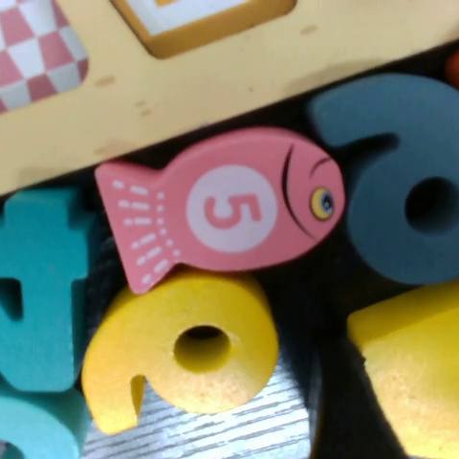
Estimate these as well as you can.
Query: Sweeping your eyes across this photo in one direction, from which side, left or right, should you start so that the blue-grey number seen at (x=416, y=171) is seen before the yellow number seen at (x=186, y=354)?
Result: right
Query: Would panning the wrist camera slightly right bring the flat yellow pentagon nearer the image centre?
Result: yes
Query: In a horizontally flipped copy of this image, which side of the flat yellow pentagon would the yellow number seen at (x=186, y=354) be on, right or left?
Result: right
